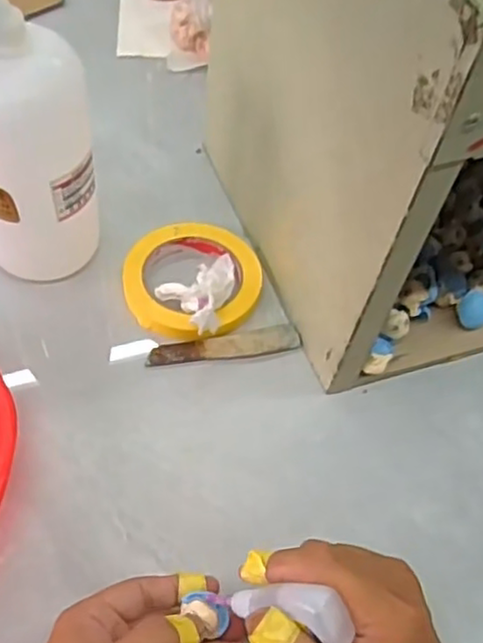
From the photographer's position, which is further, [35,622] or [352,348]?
[352,348]

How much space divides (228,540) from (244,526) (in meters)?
0.015

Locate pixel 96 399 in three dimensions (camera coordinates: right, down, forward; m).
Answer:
(-0.108, 0.058, 0.493)

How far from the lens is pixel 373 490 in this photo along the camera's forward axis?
469mm

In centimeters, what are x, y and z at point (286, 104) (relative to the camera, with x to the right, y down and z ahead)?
(2.7, -14.1, 48.3)

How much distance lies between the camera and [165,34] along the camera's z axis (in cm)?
72.9

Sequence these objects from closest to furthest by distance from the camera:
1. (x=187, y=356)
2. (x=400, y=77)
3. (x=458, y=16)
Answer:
1. (x=458, y=16)
2. (x=400, y=77)
3. (x=187, y=356)

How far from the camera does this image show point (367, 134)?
0.395m

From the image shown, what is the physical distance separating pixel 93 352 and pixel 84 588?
0.605ft

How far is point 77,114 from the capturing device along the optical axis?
476mm

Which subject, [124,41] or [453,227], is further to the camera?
[124,41]

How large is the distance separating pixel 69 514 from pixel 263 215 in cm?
28.0

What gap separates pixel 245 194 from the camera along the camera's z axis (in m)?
0.588

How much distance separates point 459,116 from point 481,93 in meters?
0.012

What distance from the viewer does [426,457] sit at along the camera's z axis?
0.488 metres

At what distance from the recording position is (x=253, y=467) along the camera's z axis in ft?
1.530

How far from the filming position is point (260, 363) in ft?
1.710

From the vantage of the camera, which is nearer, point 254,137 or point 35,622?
point 35,622

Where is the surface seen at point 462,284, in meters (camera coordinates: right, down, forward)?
(0.167, -0.025, 0.553)

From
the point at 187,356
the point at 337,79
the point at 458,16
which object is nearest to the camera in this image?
the point at 458,16

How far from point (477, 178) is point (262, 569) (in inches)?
16.43

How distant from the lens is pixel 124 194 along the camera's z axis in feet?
2.039

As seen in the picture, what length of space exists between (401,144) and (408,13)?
5.7 centimetres
